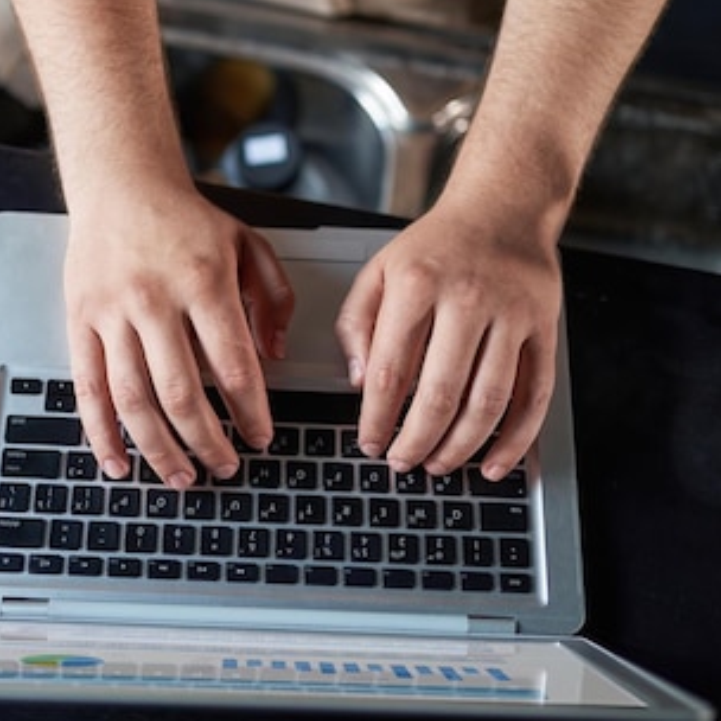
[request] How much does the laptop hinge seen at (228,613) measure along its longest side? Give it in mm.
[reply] Probably 236 mm.
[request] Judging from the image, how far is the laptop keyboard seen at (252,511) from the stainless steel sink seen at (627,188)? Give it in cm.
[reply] It comes to 48.5 cm.
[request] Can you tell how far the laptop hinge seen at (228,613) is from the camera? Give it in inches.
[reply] 37.5 in.
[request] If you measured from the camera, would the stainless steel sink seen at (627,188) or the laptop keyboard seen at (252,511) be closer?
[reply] The closer one is the laptop keyboard.
